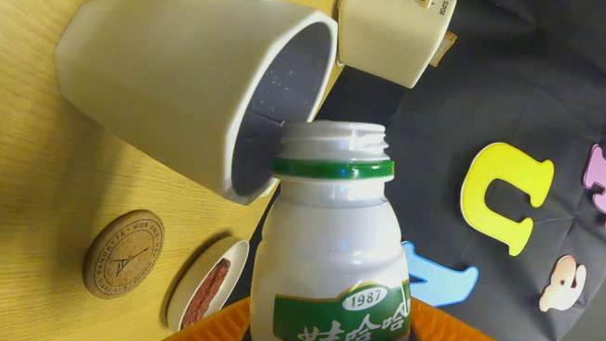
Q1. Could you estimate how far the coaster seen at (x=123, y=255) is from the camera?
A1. About 22.7 centimeters.

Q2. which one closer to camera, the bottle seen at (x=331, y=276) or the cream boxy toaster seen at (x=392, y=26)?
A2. The bottle.

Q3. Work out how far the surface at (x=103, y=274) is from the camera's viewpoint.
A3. About 20.5 centimeters.

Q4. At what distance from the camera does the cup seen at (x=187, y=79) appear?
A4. About 8.6 centimeters.

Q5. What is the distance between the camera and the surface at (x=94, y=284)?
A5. About 19.5 centimeters.

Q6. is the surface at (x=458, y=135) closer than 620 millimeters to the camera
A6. No.

